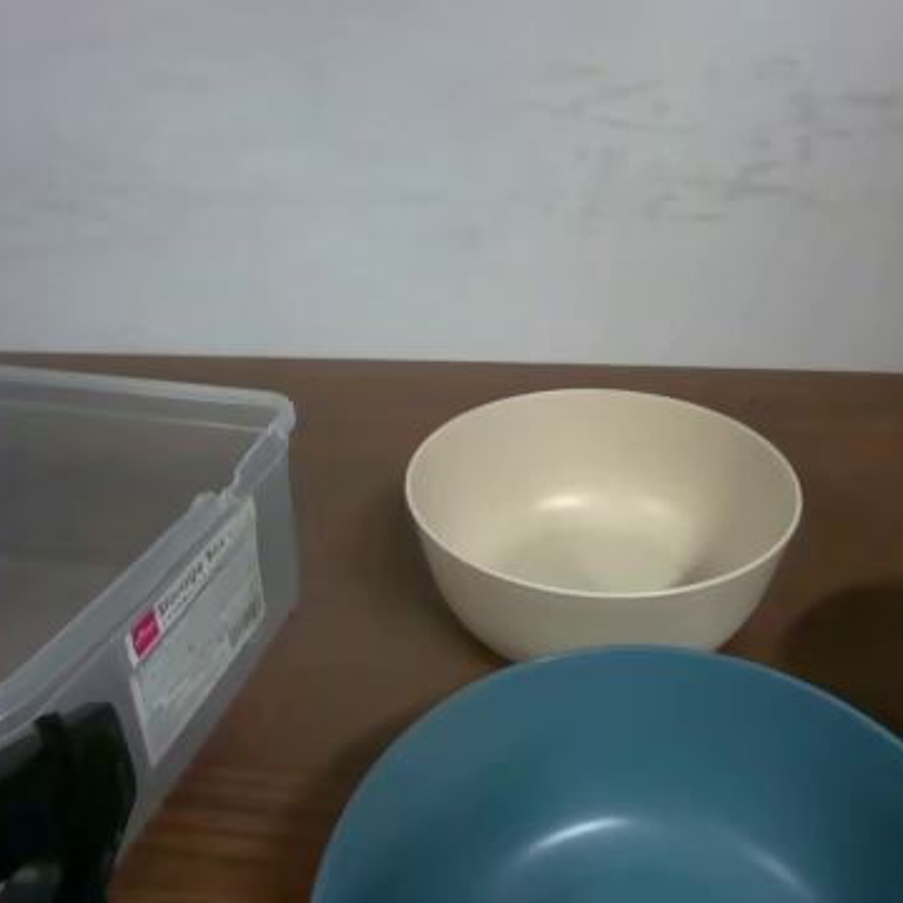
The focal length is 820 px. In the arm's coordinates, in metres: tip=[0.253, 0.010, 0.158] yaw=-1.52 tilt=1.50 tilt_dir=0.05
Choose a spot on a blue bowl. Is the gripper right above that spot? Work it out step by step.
Blue bowl: pixel (638, 773)
Where the gripper would land: below the image
Error right in the image ≈ 0.037 m
Error up in the image ≈ 0.114 m
Image right, in the arm's axes = (cos(yaw), sin(yaw)) = (cos(-1.52), sin(-1.52)) = (0.051, -0.999)
Image up, in the arm's axes = (-sin(yaw), cos(yaw)) = (0.999, 0.051)
Move = error right × image right + error up × image up = 0.037 × (0.051, -0.999) + 0.114 × (0.999, 0.051) = (0.116, -0.031) m
New position = tip + move = (0.253, 0.010) + (0.116, -0.031) = (0.369, -0.021) m
Length of the move = √(0.116² + (-0.031)²) = 0.120 m
Lined up (within 0.02 m)? 0.120 ≥ 0.02, so no
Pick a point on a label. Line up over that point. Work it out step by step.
Label: pixel (186, 638)
Where the gripper would land: below the image
Error right in the image ≈ -0.111 m
Error up in the image ≈ 0.137 m
Image right, in the arm's axes = (cos(yaw), sin(yaw)) = (cos(-1.52), sin(-1.52)) = (0.051, -0.999)
Image up, in the arm's axes = (-sin(yaw), cos(yaw)) = (0.999, 0.051)
Move = error right × image right + error up × image up = -0.111 × (0.051, -0.999) + 0.137 × (0.999, 0.051) = (0.131, 0.118) m
New position = tip + move = (0.253, 0.010) + (0.131, 0.118) = (0.384, 0.128) m
Length of the move = √(0.131² + 0.118²) = 0.176 m
Lined up already (within 0.02 m)? 0.176 ≥ 0.02, so no
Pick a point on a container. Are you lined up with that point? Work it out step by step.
Container: pixel (73, 497)
Where the gripper would land: below the image
Error right in the image ≈ -0.211 m
Error up in the image ≈ 0.253 m
Image right, in the arm's axes = (cos(yaw), sin(yaw)) = (cos(-1.52), sin(-1.52)) = (0.051, -0.999)
Image up, in the arm's axes = (-sin(yaw), cos(yaw)) = (0.999, 0.051)
Move = error right × image right + error up × image up = -0.211 × (0.051, -0.999) + 0.253 × (0.999, 0.051) = (0.242, 0.224) m
New position = tip + move = (0.253, 0.010) + (0.242, 0.224) = (0.495, 0.234) m
Length of the move = √(0.242² + 0.224²) = 0.330 m
Lined up (within 0.02 m)? 0.330 ≥ 0.02, so no
